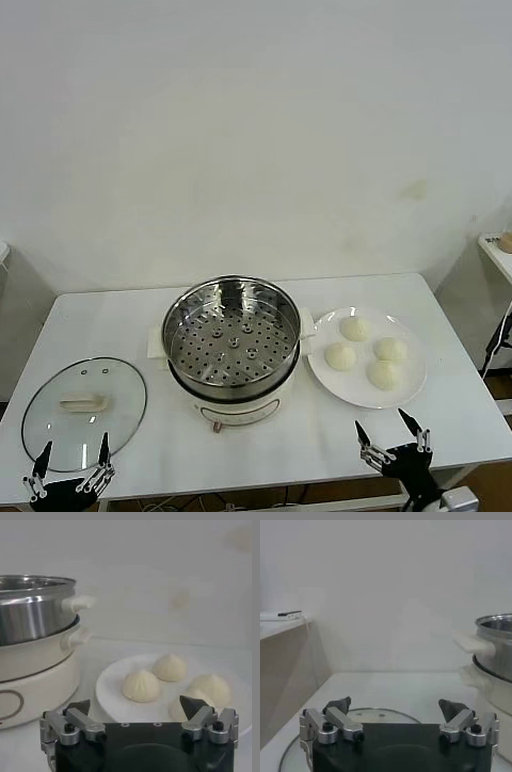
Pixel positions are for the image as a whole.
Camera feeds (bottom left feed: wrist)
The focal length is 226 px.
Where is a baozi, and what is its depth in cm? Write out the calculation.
Position in the image: (142, 686)
Endpoints: (122, 685), (160, 685)
Span in pixels = 160 − 122 = 38 px
Physical span ≈ 7.7 cm
Distance from the camera = focal length × physical span ÷ span in pixels = 226 × 7.7 ÷ 38 = 45.8 cm
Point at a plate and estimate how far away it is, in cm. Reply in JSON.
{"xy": [111, 691], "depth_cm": 46.4}
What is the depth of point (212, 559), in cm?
65.4
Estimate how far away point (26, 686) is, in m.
0.36
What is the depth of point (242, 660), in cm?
65.6
